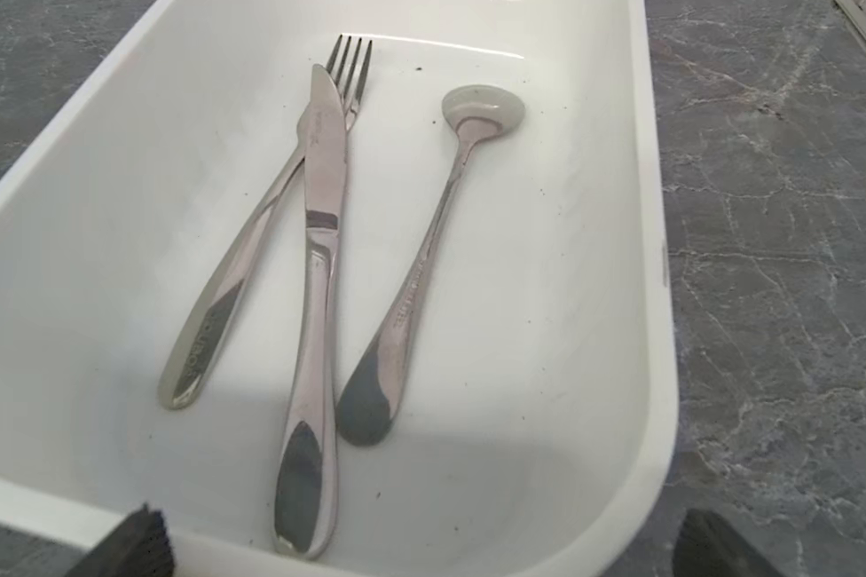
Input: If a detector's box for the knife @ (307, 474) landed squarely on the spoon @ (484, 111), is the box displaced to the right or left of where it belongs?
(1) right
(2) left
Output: 1
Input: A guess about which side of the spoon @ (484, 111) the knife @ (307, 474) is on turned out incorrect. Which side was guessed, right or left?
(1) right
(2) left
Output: 1
